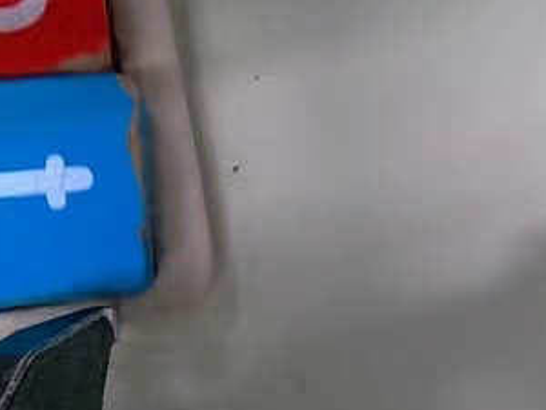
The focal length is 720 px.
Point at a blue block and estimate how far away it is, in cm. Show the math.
Position in the image: (33, 194)
Endpoints: (21, 79), (37, 302)
Apparent span = √((37 - 21)² + (302 - 79)²) = 224 px
Actual span ≈ 3.3 cm
Distance = focal length × actual span / apparent span = 720 × 3.3 / 224 = 10.6 cm
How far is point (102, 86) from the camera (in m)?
0.11
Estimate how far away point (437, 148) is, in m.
0.15
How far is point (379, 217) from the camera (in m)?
0.14
